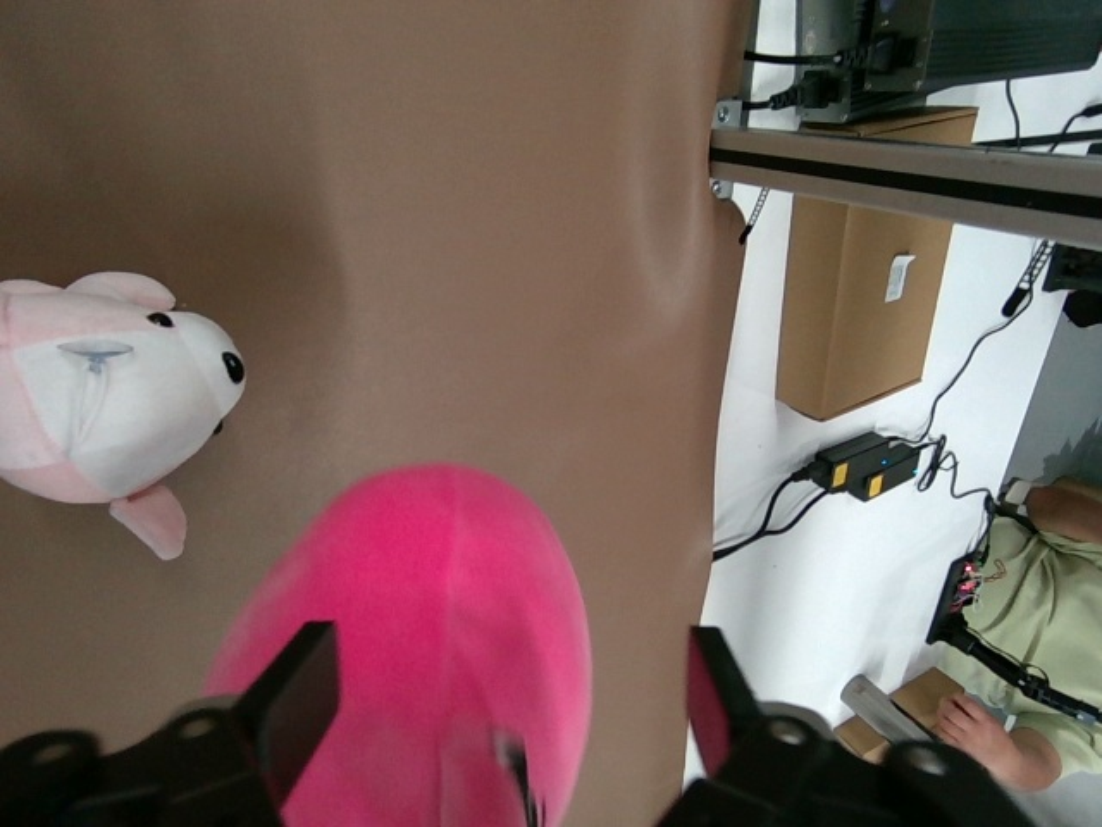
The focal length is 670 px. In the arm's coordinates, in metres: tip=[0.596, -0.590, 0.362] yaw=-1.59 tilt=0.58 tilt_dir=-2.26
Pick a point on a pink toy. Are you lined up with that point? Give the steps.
Pink toy: pixel (441, 576)
Where the gripper would land: (467, 597)
Error right in the image ≈ -0.005 m
Error up in the image ≈ 0.003 m
Image right, in the arm's axes = (cos(yaw), sin(yaw)) = (cos(-1.59), sin(-1.59)) = (-0.019, -1.000)
Image up, in the arm's axes = (-sin(yaw), cos(yaw)) = (1.000, -0.019)
Move = error right · image right + error up · image up = -0.005 · (-0.019, -1.000) + 0.003 · (1.000, -0.019) = (0.003, 0.005) m
Target = tip + move = (0.596, -0.590) + (0.003, 0.005) = (0.599, -0.585) m
Length of the move = √(0.003² + 0.005²) = 0.006 m
Lined up (within 0.02 m)? 0.006 < 0.02, so yes
